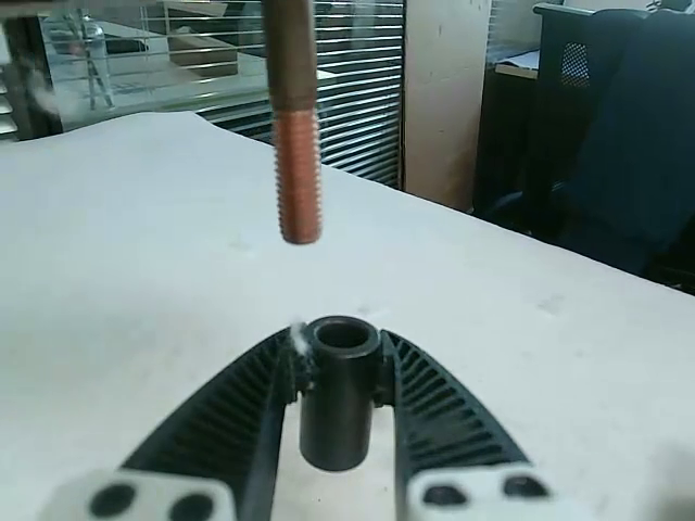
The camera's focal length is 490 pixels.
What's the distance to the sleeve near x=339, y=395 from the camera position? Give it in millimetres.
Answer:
Approximately 127 millimetres.
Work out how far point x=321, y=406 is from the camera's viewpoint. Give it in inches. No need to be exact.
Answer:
Approximately 5 inches.
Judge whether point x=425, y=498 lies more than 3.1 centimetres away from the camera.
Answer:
Yes.
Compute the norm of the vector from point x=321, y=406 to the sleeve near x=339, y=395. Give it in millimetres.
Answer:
Approximately 6 millimetres.
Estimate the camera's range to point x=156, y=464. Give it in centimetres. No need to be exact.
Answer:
Approximately 8 centimetres.
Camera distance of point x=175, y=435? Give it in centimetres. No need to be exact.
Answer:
Approximately 9 centimetres.
